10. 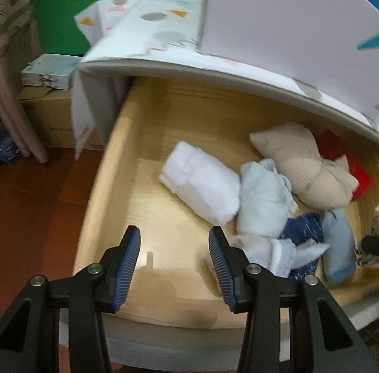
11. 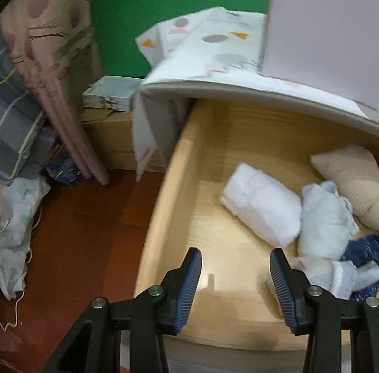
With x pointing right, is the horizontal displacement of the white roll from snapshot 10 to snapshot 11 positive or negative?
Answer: Positive.
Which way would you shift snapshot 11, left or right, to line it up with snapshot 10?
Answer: Left.
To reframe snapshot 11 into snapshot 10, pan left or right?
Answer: Right.
